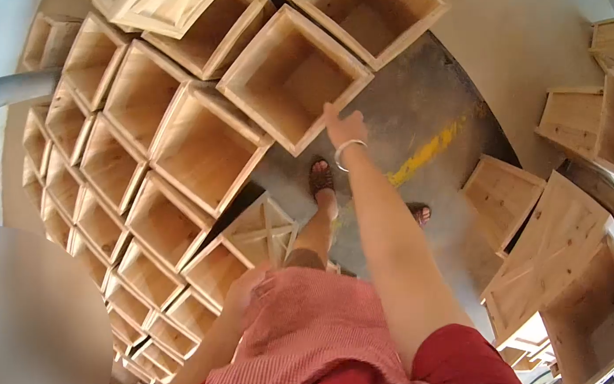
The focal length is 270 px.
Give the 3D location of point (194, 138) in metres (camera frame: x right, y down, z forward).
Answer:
(-0.340, -0.170, 0.771)

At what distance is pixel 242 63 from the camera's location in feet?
1.843

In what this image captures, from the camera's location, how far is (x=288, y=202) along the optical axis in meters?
1.114

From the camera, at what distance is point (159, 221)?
853 mm

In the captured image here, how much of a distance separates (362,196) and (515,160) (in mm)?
809

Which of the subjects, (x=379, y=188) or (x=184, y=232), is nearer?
(x=379, y=188)

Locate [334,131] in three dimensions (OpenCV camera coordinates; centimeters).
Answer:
(5.4, -11.6, 51.2)

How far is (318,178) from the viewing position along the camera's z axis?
41.85 inches

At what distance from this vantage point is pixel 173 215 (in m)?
0.874

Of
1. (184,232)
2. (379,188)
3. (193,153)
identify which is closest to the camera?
(379,188)

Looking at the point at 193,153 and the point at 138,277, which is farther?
the point at 138,277

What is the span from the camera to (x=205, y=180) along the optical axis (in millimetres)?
754

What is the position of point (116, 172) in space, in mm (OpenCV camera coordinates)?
(-635, -78, 747)

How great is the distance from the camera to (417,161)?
0.996m

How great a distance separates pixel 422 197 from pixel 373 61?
2.191 ft

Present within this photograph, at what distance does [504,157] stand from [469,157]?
159mm

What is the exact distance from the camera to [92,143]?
67.2 centimetres

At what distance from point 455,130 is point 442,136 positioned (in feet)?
0.227

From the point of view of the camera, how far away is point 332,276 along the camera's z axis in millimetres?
608

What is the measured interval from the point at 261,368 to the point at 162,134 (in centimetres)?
60.5

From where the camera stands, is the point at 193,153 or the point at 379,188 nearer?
the point at 379,188

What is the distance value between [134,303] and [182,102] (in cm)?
93.6

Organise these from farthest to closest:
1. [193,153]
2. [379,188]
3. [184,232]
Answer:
[184,232] → [193,153] → [379,188]
